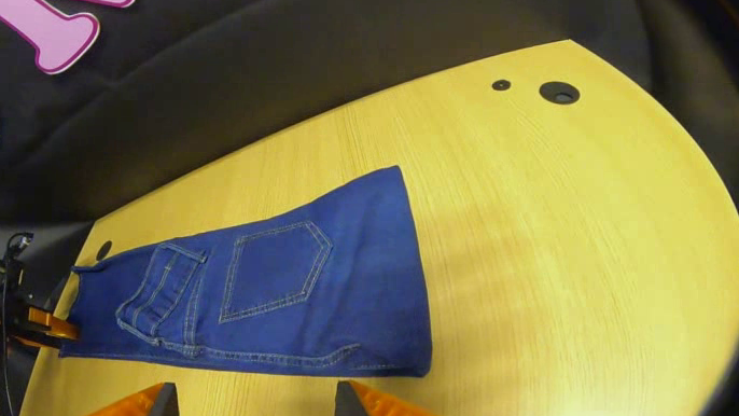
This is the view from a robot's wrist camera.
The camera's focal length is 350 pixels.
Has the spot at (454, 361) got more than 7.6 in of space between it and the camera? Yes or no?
yes
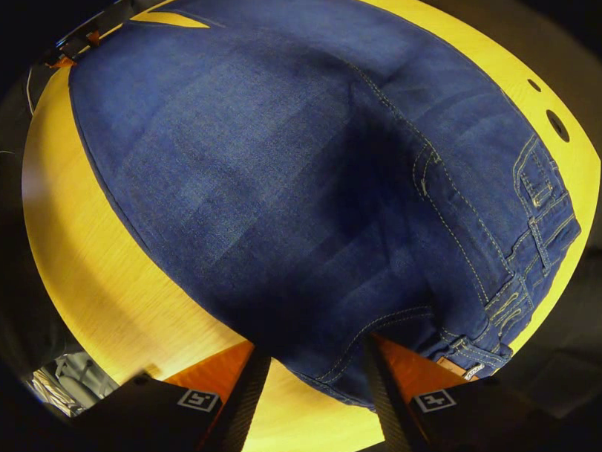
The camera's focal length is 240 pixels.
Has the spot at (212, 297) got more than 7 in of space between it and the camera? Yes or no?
no
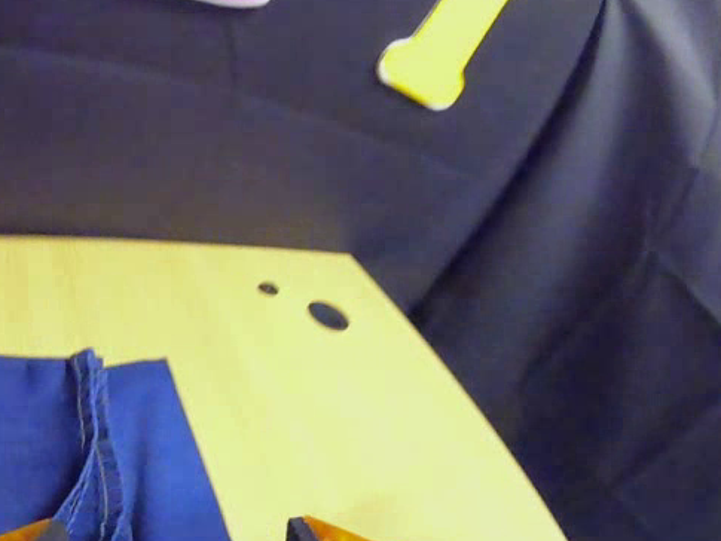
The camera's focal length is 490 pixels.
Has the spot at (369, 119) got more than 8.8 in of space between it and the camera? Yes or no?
yes
